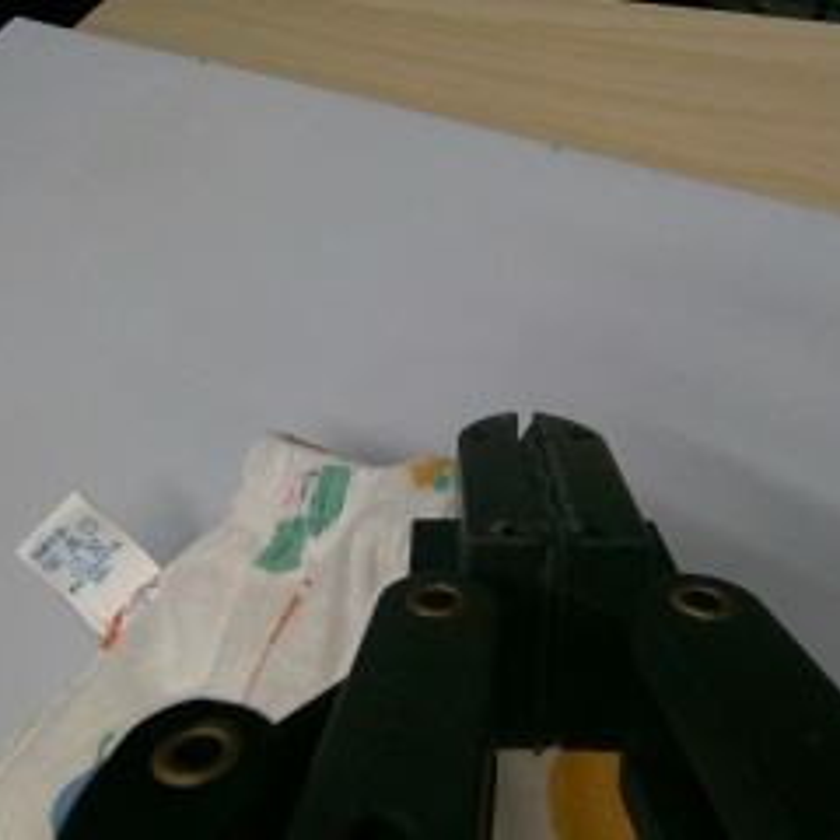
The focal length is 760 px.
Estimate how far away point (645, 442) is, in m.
0.174
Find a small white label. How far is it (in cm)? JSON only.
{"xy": [82, 558], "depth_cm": 17.4}
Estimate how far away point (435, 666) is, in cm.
6.5
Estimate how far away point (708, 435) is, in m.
0.169
